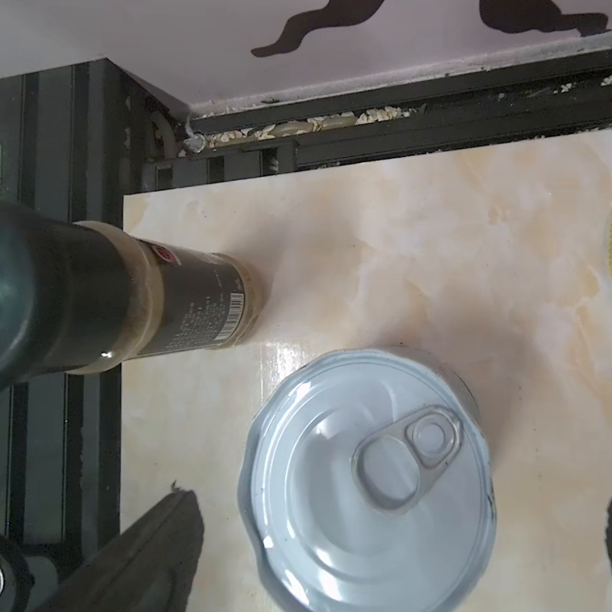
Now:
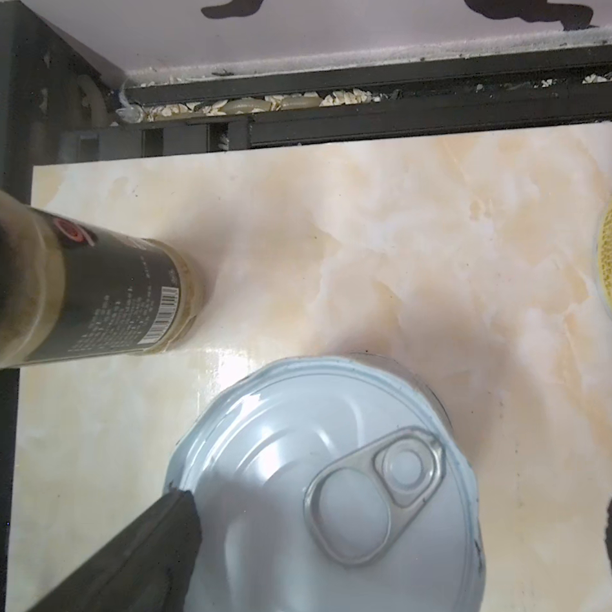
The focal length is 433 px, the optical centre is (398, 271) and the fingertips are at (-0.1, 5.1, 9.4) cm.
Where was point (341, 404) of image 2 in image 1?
[379, 387]
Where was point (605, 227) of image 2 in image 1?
out of view
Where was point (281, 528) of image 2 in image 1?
[332, 482]
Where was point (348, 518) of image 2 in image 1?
[385, 475]
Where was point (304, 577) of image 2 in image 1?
[350, 520]
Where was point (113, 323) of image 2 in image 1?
[197, 324]
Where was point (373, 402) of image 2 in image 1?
[405, 385]
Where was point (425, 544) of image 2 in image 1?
[447, 497]
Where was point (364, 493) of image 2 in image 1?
[398, 456]
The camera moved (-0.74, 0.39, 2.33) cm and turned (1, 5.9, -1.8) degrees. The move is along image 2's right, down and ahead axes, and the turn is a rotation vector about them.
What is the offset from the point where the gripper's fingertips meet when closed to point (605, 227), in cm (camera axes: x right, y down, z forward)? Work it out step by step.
Match in image 1: out of view, so can't triangulate
Depth: about 15.6 cm
Right of the camera = (x - centre x) * depth / focal length = (605 - 398) * 15.6 / 433 = 7.5 cm
Down from the camera = (y - centre y) * depth / focal length = (227 - 271) * 15.6 / 433 = -1.6 cm
From the fingertips = (right, down, depth) - fingertips = (7.5, -1.6, 15.6) - (-0.1, 5.1, 9.4) = (7.6, -6.7, 6.2) cm
Between the fingers? no
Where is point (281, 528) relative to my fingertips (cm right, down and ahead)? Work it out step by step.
Match in image 1: (332, 482)
Lens distortion: small
Corrected for the turn = (332, 482) rotated by (-1, -5.9, 1.8) degrees = (278, 493)
Shift in y = 493 - 528 = -35 px
Pixels from centre = 493 - 271 = 222 px
Depth = (focal length * move down - pixels from centre * move ahead) / shift = (433 * 0.39 - 222 * 2.33) / (-35) = (168.87 - 517.26) / (-35) = -348.39 / (-35) = 10.0 cm
Right of the camera: about -2.7 cm
Down from the camera: about 5.5 cm
From the fingertips = (right, down, depth) - fingertips = (-2.7, 5.5, 10.0) - (-0.1, 5.1, 9.4) = (-2.6, 0.4, 0.6) cm
Between the fingers? maybe
